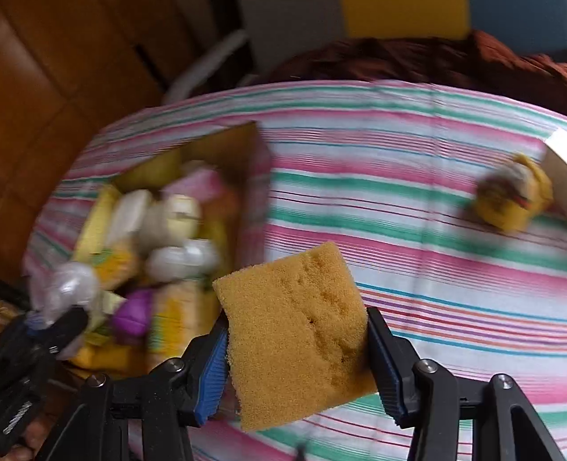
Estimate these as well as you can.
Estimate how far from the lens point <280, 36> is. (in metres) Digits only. 0.791
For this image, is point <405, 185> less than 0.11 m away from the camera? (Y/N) N
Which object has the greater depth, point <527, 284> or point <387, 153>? point <387, 153>
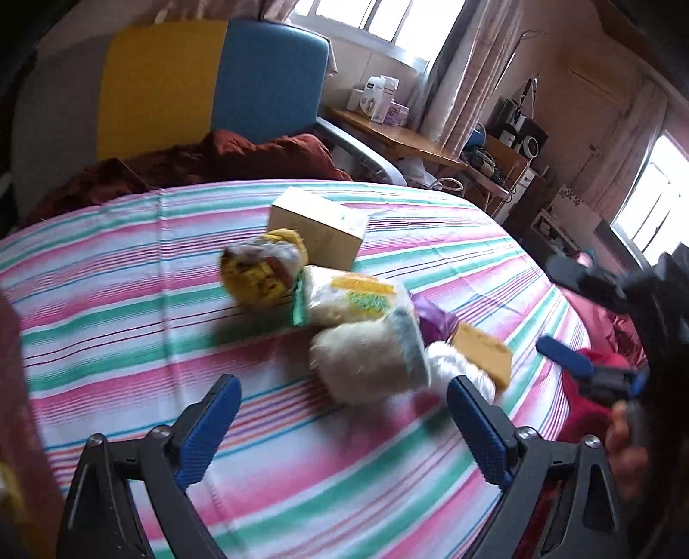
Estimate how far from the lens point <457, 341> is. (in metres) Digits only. 0.227
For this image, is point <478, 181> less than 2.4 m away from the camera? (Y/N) Y
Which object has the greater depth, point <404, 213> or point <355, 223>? point <404, 213>
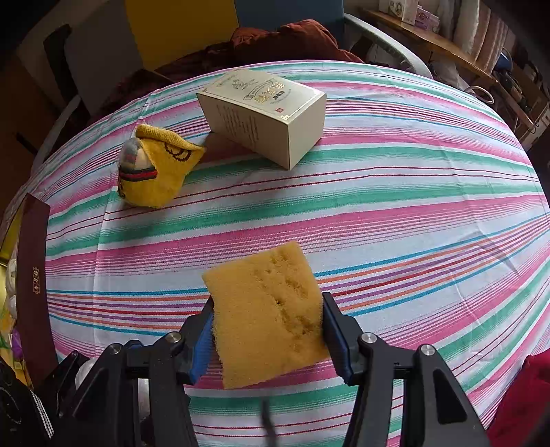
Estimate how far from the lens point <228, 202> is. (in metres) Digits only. 0.158
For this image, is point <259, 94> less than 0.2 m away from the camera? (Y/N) Y
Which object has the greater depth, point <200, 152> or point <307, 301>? point <200, 152>
